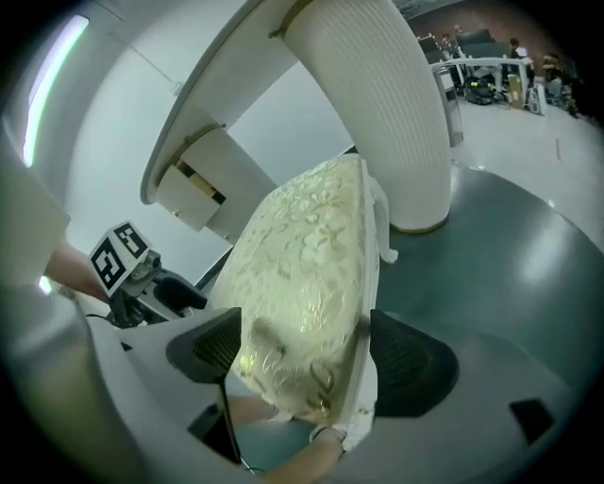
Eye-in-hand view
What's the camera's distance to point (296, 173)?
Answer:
About 108.6 cm.
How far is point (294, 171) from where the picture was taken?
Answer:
Somewhere near 108.0 cm.
